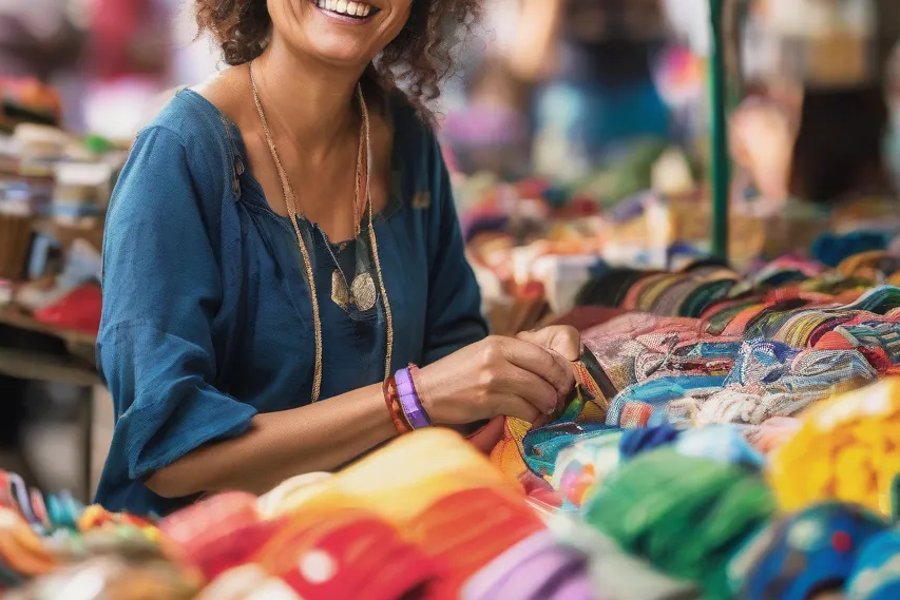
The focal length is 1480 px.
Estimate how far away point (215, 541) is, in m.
1.47
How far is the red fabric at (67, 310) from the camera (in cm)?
339.5
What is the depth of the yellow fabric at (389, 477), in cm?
155.2
